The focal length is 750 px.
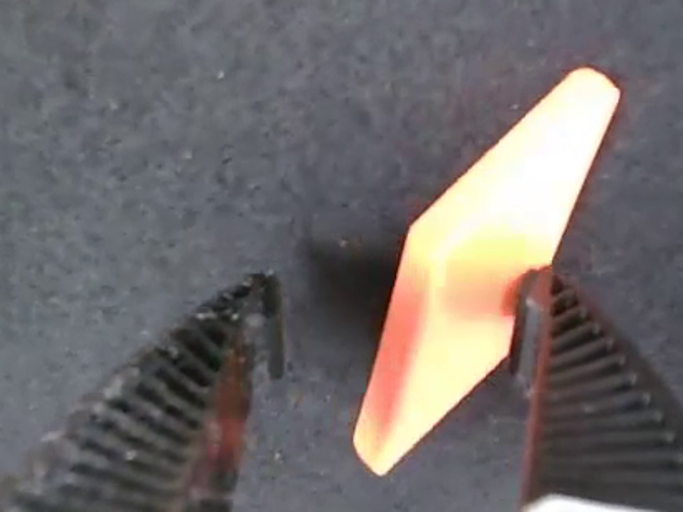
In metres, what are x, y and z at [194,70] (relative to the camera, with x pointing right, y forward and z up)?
(-0.021, 0.108, 0.027)

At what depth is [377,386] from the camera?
13.9 cm

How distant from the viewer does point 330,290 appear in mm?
130

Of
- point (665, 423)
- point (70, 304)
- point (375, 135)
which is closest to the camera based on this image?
point (665, 423)

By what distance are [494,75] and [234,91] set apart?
38 mm

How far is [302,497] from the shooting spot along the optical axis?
0.161 meters

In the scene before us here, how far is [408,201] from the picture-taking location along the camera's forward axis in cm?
11.9

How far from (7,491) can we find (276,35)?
0.066 metres

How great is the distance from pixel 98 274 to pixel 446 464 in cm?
7.7

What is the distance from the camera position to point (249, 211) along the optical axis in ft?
0.399

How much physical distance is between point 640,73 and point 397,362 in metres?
0.060

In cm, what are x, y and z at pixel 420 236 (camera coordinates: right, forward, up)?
(1.2, 11.9, 0.3)

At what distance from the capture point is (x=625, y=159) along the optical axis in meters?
0.113

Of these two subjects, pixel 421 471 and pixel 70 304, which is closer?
pixel 70 304

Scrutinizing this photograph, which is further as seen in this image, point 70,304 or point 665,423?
point 70,304

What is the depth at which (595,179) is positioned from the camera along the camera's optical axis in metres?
0.115

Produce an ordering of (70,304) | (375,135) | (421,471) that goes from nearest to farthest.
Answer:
1. (375,135)
2. (70,304)
3. (421,471)

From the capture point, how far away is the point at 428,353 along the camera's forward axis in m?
0.127

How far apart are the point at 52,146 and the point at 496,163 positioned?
0.069 metres

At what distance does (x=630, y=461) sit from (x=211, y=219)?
0.071 metres

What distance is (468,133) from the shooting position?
4.40 inches

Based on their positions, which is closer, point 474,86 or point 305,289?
point 474,86

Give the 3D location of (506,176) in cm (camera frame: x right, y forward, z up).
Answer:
(2.4, 11.1, 1.2)
